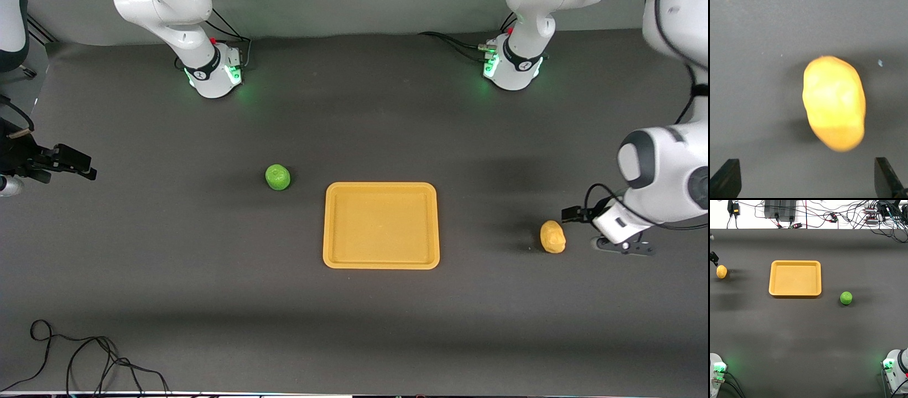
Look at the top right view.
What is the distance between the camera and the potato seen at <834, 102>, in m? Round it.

Approximately 0.20 m

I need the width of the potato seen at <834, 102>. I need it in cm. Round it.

Approximately 6 cm

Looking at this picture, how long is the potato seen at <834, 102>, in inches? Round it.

Approximately 4 in

